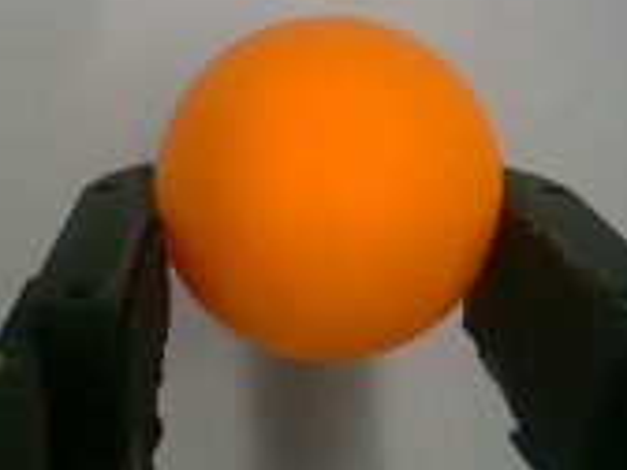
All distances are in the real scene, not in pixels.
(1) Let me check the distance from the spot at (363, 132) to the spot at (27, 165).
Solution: 9 centimetres
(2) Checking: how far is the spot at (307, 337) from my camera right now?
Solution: 8 centimetres
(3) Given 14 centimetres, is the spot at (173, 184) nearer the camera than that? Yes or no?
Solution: yes
